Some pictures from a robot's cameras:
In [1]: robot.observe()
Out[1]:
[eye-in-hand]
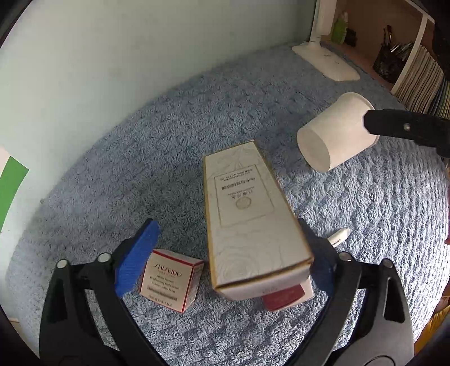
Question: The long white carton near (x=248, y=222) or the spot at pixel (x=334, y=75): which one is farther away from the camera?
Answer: The spot at pixel (x=334, y=75).

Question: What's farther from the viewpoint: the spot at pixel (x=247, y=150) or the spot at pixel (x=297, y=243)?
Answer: The spot at pixel (x=247, y=150).

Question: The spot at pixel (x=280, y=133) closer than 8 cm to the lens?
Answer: No.

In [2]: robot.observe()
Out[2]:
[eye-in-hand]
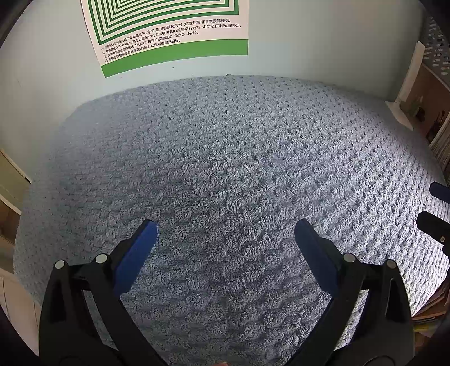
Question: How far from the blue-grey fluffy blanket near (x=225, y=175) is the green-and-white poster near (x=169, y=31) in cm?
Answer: 47.1 cm.

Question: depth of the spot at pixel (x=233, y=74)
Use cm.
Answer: 49.6 cm.

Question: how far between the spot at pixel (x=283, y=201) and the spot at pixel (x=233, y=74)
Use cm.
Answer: 44.3 cm.

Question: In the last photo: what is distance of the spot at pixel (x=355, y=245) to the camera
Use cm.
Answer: 19.6 cm.

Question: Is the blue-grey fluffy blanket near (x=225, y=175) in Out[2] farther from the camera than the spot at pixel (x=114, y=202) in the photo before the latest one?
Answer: Yes.

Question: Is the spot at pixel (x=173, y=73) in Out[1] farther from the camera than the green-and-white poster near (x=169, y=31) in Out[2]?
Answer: No.

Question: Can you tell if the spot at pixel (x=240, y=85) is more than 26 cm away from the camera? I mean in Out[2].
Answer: Yes.

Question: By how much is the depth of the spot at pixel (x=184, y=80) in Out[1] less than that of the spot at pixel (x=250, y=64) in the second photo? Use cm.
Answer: 20.4 cm.

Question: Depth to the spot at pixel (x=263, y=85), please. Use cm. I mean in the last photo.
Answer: 46.8 cm.

